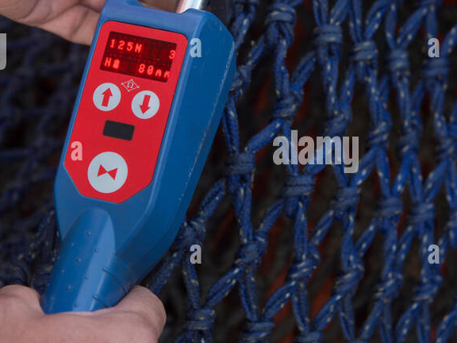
For a 0.02 metres opening, is the red control panel located at (x=123, y=109) narrow enough?
No
Depth of the red control panel located at (x=123, y=109) from the viewer? (in metres) Roughly is fine. Reply in plain English.
The camera depth at the red control panel located at (x=123, y=109) is 0.50 metres.
Can you tell me whether the red control panel located at (x=123, y=109) or the digital display screen located at (x=139, y=56) is the bigger object? Reply in plain English.
Measured along its longest side, the larger of the red control panel located at (x=123, y=109) and the digital display screen located at (x=139, y=56) is the red control panel.
